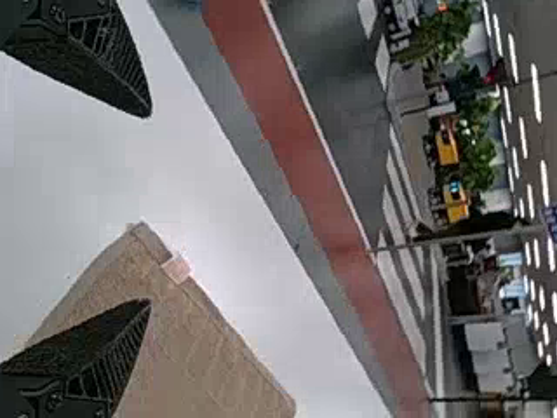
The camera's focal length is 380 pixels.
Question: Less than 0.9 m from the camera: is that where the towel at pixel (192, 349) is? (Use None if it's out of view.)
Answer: Yes

